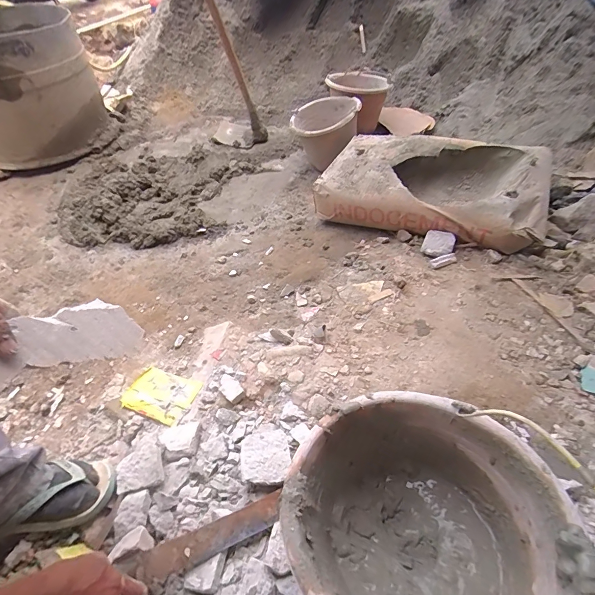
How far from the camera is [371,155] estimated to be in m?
1.120

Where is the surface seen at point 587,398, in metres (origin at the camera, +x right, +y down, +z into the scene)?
(0.494, 0.173, 0.633)

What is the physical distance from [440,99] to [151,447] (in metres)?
1.532

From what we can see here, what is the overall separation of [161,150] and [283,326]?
113.6cm

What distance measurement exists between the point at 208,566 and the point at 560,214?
3.613ft

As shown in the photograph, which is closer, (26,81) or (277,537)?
(277,537)

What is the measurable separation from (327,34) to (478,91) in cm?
76.9

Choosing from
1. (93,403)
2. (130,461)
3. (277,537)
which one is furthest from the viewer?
(93,403)

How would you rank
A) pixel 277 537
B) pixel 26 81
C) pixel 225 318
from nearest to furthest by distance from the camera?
pixel 277 537 < pixel 225 318 < pixel 26 81

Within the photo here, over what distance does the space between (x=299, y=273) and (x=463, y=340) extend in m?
0.453

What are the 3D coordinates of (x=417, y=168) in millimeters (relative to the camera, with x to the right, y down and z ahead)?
(377, -406, 1170)

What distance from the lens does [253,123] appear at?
1536mm

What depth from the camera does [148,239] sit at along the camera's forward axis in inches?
46.94

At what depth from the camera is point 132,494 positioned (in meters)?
0.584

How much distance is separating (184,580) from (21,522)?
0.276 meters

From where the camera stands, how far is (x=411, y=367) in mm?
704

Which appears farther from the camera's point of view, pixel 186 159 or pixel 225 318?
pixel 186 159

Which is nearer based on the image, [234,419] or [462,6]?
[234,419]

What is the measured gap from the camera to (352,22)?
1.620m

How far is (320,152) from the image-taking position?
140.4 cm

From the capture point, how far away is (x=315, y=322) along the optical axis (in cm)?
86.0

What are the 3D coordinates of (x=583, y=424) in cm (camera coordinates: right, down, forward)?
(46.2, 20.6, 60.0)

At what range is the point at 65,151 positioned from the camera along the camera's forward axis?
4.559ft
